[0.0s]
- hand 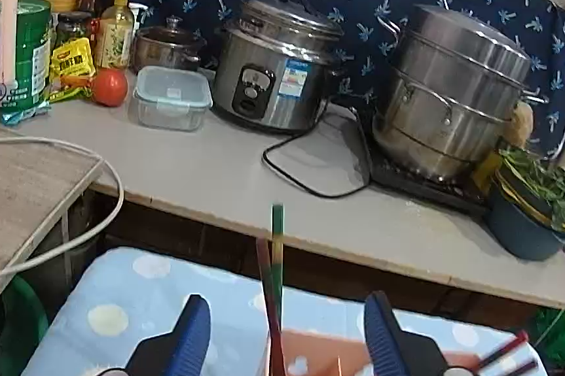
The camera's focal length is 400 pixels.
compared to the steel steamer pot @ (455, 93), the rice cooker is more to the left in this shot.
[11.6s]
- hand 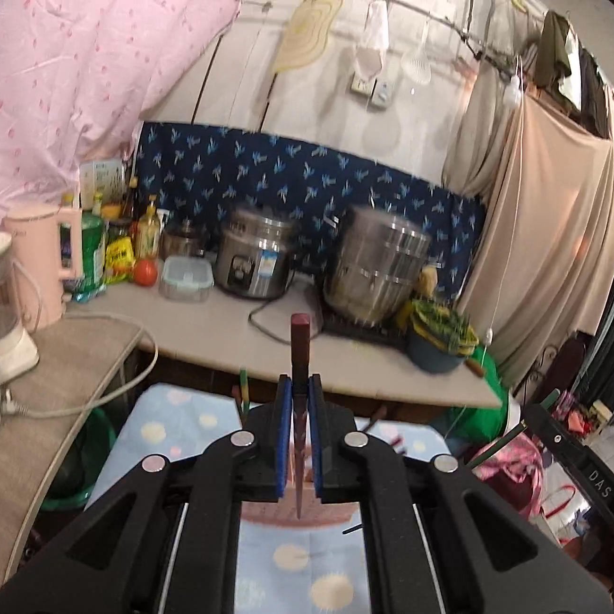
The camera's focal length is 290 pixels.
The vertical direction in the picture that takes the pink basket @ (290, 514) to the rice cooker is up.
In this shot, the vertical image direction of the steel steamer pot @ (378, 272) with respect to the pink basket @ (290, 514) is up.
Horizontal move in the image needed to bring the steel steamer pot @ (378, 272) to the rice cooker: left.
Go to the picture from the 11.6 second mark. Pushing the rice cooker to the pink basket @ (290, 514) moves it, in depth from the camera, closer
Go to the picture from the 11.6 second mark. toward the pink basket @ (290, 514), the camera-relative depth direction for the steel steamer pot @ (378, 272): closer
